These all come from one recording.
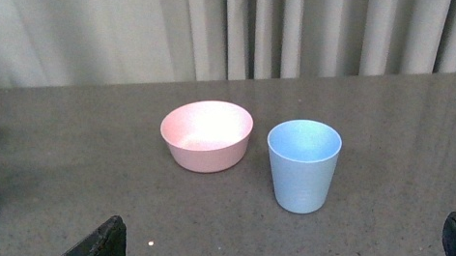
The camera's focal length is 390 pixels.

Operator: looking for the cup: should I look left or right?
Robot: Right.
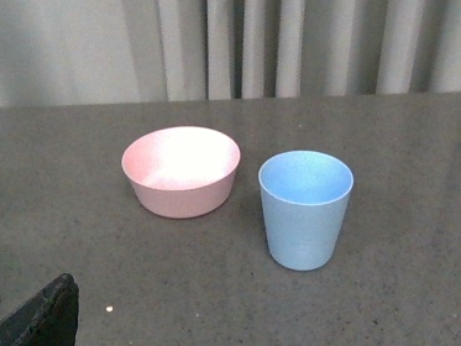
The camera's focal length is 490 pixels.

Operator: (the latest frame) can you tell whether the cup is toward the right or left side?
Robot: Right.
